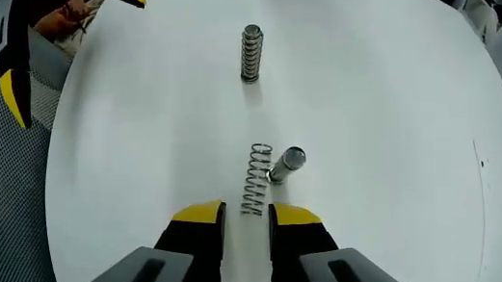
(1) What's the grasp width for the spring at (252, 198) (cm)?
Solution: 1.7 cm
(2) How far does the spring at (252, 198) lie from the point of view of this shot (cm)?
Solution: 14.0 cm
